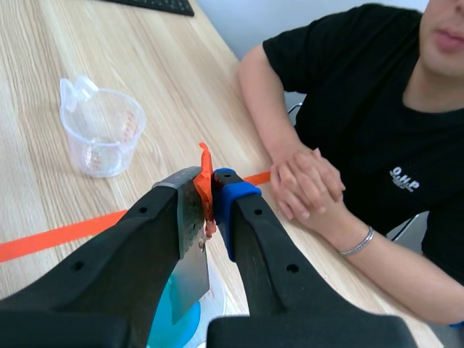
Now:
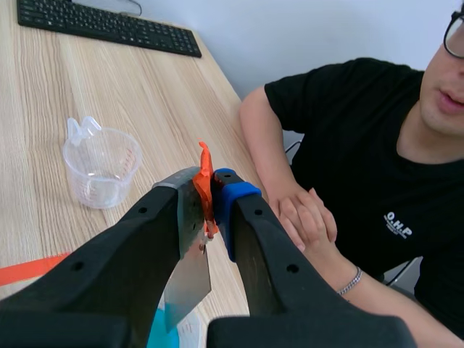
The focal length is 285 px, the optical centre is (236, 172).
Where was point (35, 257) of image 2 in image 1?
[41, 229]
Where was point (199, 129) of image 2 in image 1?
[198, 92]
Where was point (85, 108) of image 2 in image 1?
[75, 72]
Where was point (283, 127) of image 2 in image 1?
[284, 88]
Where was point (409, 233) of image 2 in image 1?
[416, 186]
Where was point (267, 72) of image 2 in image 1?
[263, 29]
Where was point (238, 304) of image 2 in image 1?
hidden
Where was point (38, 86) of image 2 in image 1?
[20, 48]
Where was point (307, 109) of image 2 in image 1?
[310, 67]
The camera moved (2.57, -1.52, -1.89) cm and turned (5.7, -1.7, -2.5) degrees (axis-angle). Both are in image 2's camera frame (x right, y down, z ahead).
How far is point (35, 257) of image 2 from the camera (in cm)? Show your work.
In image 1: (41, 229)
Lens distortion: small
Corrected for the turn = (41, 229) rotated by (-5.7, 1.7, 2.5) degrees = (46, 249)
Disparity in x = 46 - 35 = 11 px
Pixels from centre = 46 - 236 = -190 px
Depth = (focal length * move right - pixels from centre * move ahead) / disparity = (285 * 2.57 - (-190) * (-1.89)) / 11 = (732.45 - 359.1) / 11 = 373.35 / 11 = 33.9 cm
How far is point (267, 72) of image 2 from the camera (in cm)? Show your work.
In image 1: (263, 29)
Lens distortion: small
Corrected for the turn = (263, 29) rotated by (-5.7, 1.7, 2.5) degrees = (276, 64)
Disparity in x = 276 - 267 = 9 px, too small to triangulate
Depth by eye: about 91.9 cm
